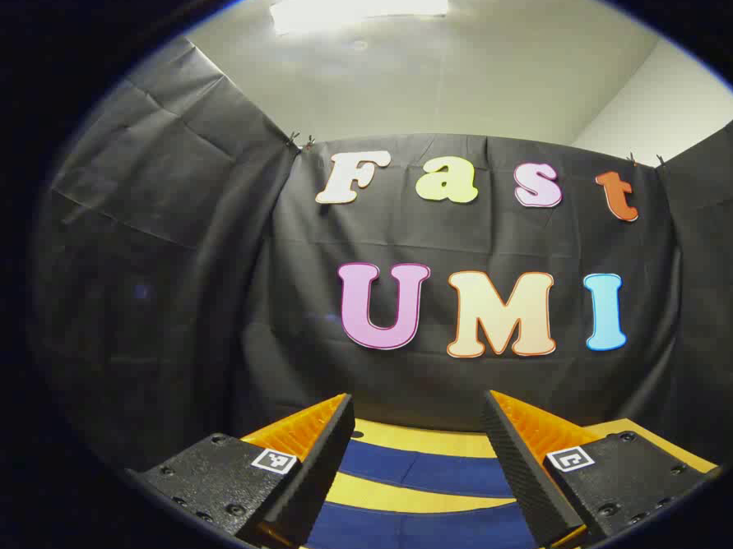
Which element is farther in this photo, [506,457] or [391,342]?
[391,342]

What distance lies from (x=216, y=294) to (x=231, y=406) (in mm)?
522

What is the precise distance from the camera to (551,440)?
6.2 centimetres

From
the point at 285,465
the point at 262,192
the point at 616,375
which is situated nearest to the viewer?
the point at 285,465

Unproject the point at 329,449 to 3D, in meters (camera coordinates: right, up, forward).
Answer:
(-0.020, -0.082, 0.087)

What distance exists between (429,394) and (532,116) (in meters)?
1.876

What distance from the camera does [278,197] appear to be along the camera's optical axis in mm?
1119

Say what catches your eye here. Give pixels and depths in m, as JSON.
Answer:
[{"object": "jeans", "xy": [420, 476], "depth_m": 0.441}]

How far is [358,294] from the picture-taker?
86.9cm

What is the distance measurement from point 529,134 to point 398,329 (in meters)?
1.734

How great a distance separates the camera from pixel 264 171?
103.9 centimetres

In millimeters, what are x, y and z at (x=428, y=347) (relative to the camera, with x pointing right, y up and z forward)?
(187, -259, 774)

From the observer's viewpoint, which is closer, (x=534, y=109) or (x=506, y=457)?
(x=506, y=457)

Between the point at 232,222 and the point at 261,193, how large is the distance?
0.747ft

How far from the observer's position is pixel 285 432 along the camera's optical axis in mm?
91

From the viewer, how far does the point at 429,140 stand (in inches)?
38.59

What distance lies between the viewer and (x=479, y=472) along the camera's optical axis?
42.0 centimetres

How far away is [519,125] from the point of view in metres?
1.288
